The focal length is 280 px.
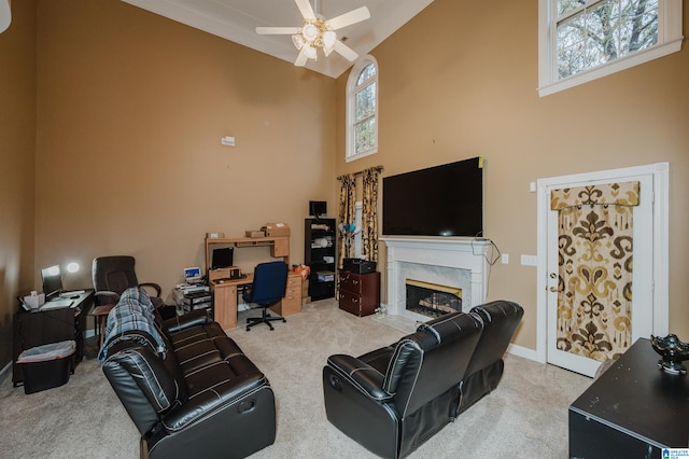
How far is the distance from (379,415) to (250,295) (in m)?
3.03

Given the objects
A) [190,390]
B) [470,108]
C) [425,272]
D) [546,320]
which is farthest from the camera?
[425,272]

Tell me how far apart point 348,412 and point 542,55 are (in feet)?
13.8

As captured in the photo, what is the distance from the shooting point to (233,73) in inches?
208

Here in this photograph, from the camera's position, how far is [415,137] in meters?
4.76

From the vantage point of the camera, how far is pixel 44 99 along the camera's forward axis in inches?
149

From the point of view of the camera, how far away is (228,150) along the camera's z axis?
525 cm

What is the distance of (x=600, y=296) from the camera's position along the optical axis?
2850mm

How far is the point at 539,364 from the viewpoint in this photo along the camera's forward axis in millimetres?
3203

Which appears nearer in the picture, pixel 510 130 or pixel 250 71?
pixel 510 130

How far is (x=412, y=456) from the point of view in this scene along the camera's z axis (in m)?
1.93

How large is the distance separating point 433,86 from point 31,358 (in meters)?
5.91

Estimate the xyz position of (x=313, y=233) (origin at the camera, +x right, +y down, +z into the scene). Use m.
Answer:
(-0.66, 0.08, 6.04)

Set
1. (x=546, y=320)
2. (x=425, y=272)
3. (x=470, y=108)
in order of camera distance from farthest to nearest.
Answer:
1. (x=425, y=272)
2. (x=470, y=108)
3. (x=546, y=320)

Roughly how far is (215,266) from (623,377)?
200 inches

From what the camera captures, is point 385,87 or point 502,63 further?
point 385,87

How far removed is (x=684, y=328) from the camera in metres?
2.43

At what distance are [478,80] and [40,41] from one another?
597cm

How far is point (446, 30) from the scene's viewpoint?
4.23 meters

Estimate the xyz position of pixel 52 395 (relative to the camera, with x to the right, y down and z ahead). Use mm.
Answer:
(-2778, 1581, 2650)

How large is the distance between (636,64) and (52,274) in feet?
22.1

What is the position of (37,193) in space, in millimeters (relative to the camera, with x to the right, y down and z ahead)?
(-4157, -488, 3771)
